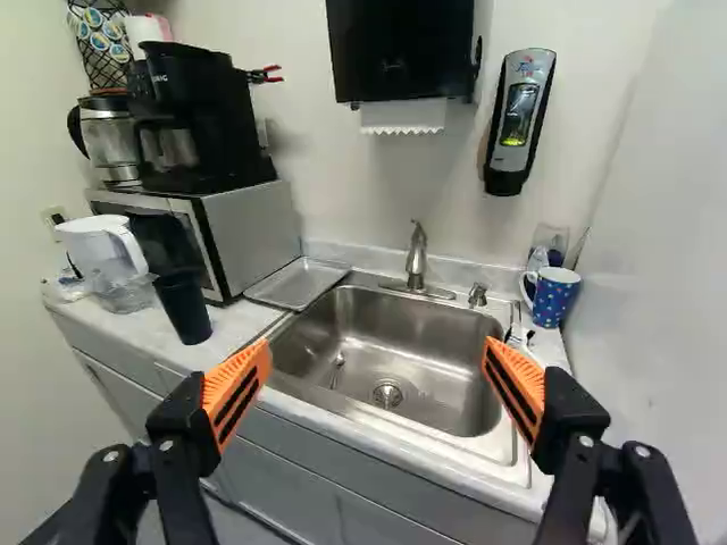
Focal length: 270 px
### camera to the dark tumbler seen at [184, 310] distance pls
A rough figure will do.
roughly 0.60 meters

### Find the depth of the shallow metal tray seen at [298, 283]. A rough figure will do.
roughly 0.90 meters

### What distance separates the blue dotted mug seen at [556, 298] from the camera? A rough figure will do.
roughly 0.65 meters

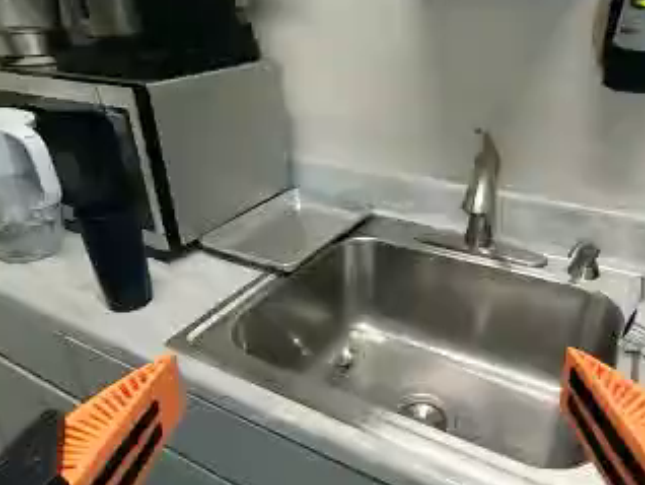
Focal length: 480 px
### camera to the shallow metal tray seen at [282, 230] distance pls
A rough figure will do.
roughly 1.00 meters

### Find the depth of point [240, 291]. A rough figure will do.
roughly 0.82 meters

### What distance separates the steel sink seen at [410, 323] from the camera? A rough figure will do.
roughly 0.95 meters

